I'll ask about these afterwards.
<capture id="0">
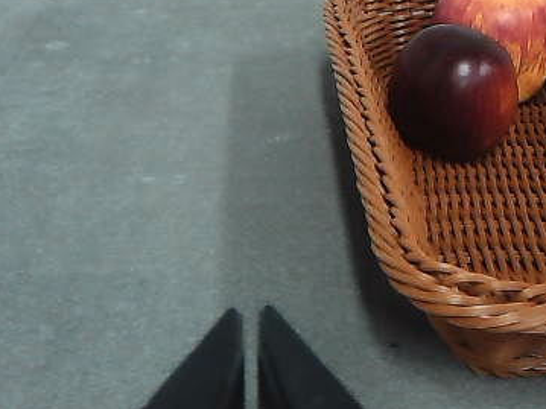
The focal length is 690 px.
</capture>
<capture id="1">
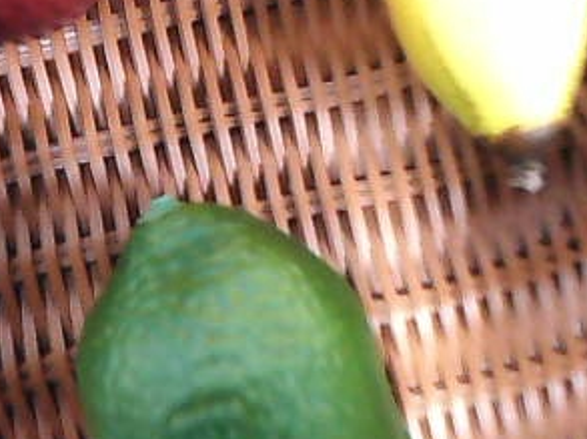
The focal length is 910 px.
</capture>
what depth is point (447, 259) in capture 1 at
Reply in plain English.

Relative to the camera, point (447, 259) in capture 1 sits at a depth of 196 mm.

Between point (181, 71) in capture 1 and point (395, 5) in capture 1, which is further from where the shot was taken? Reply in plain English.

As for point (395, 5) in capture 1 and point (181, 71) in capture 1, the farther away is point (181, 71) in capture 1.

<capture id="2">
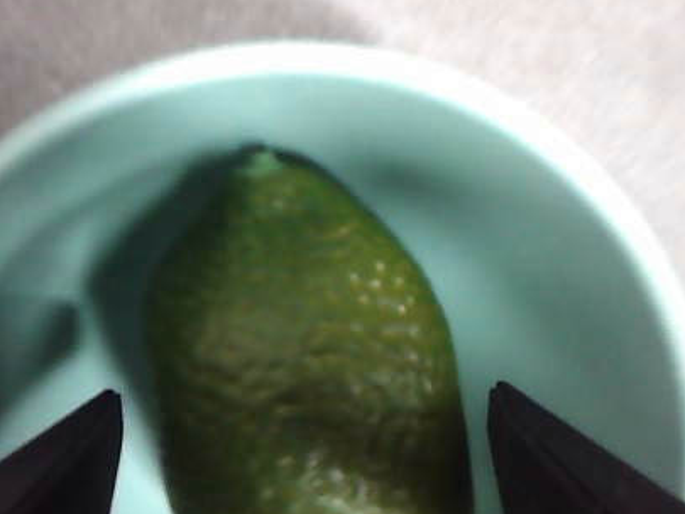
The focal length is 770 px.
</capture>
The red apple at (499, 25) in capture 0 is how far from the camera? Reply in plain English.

The z-distance from the camera to the red apple at (499, 25) in capture 0 is 357 mm.

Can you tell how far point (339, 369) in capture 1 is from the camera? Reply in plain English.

Point (339, 369) in capture 1 lies at roughly 142 mm from the camera.

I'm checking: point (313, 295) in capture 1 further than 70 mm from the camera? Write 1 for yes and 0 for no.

1

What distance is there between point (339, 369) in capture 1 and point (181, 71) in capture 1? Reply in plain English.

The 3D distance between point (339, 369) in capture 1 and point (181, 71) in capture 1 comes to 84 mm.

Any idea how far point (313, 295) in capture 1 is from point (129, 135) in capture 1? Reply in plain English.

Straight-line distance, point (313, 295) in capture 1 to point (129, 135) in capture 1: 69 mm.

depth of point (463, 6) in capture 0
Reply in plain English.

Looking through the camera, point (463, 6) in capture 0 is about 369 mm away.

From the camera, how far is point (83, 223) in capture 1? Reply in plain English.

From the lens, point (83, 223) in capture 1 is about 197 mm away.

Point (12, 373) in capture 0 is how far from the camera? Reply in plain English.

Seen from the camera, point (12, 373) in capture 0 lies at a depth of 263 mm.

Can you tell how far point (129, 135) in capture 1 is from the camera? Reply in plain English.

Along the camera's viewing axis, point (129, 135) in capture 1 is 196 mm out.

